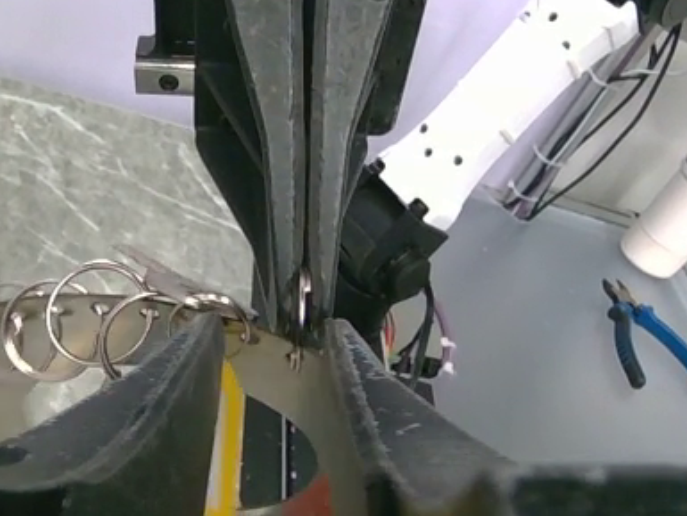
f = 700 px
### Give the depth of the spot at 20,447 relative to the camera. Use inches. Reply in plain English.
The range from the camera to the spot at 20,447 is 3.0 in.

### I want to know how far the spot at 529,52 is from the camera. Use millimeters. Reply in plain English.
Relative to the camera, the spot at 529,52 sits at a depth of 477 mm.

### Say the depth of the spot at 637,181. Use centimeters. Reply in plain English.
The spot at 637,181 appears at a camera distance of 93.4 cm.

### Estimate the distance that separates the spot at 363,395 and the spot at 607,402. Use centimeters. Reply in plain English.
The direct distance between the spot at 363,395 and the spot at 607,402 works out to 63.1 cm.

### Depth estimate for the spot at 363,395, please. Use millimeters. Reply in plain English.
The depth of the spot at 363,395 is 100 mm.

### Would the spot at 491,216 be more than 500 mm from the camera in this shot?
Yes.

